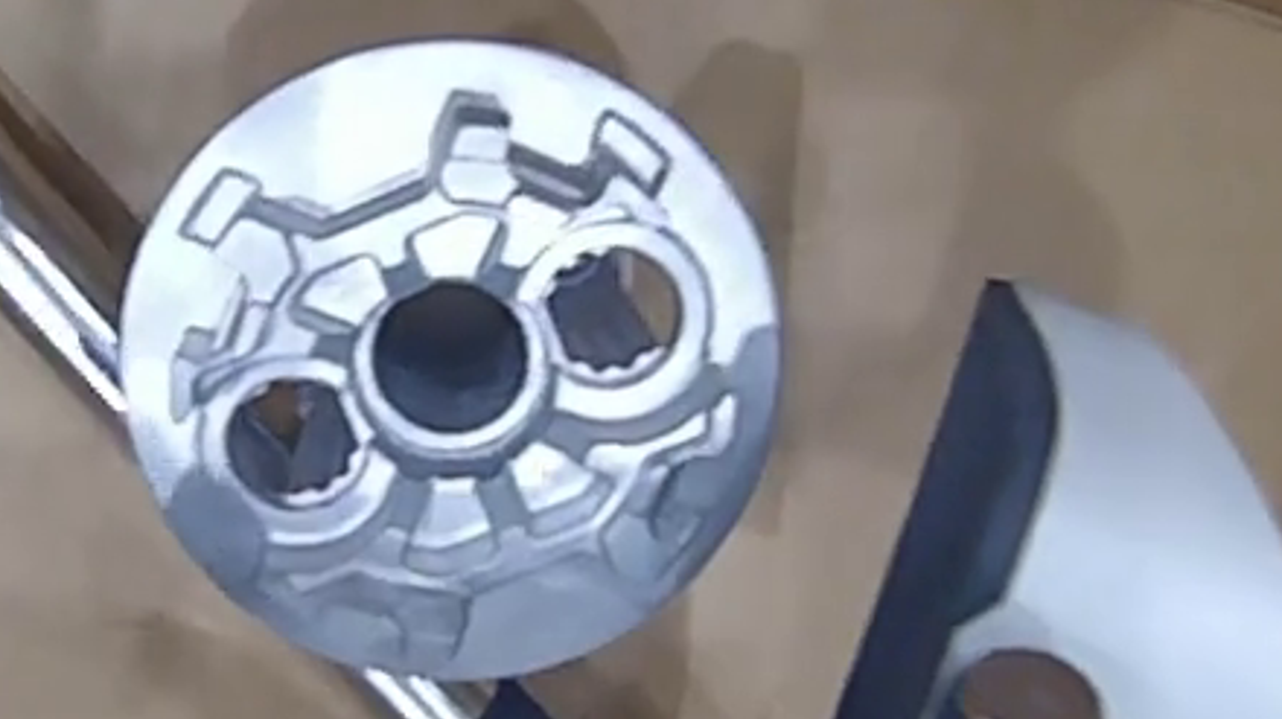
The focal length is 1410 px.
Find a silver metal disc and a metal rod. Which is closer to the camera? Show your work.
Silver metal disc: at (450, 327), depth ≈ 12.7 cm
Metal rod: at (36, 231), depth ≈ 15.8 cm
Depths: 12.7 < 15.8
Answer: silver metal disc
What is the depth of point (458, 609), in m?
0.13
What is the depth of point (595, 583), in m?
0.13
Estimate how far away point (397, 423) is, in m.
0.12
